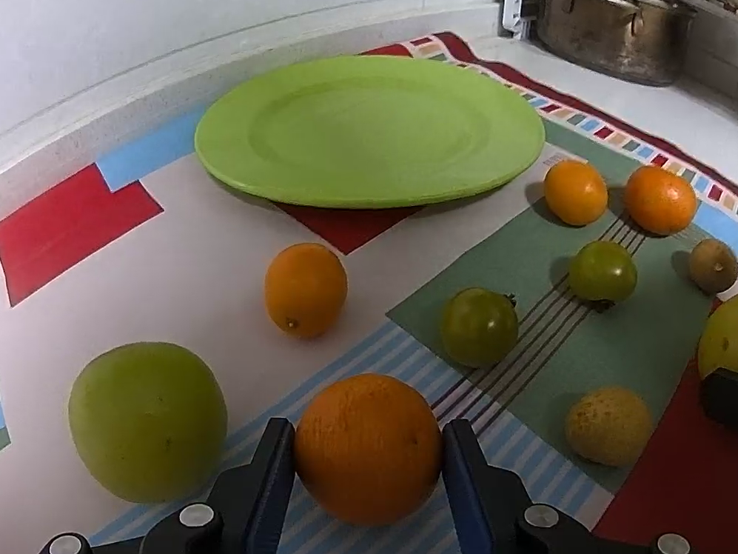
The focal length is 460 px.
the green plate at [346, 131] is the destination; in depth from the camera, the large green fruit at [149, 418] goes farther
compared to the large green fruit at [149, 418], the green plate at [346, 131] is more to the right in this shot.
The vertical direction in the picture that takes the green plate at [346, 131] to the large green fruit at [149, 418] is down.
